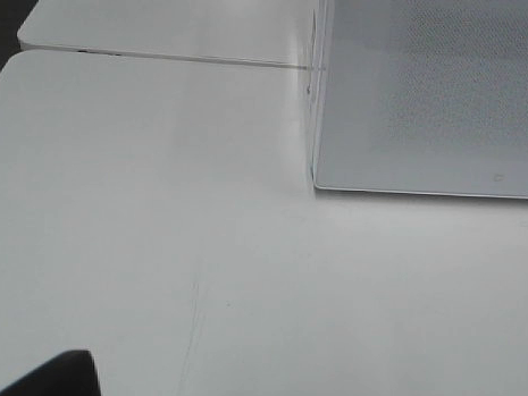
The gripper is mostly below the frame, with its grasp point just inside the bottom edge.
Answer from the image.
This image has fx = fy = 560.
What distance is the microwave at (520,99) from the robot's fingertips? 0.405 m.
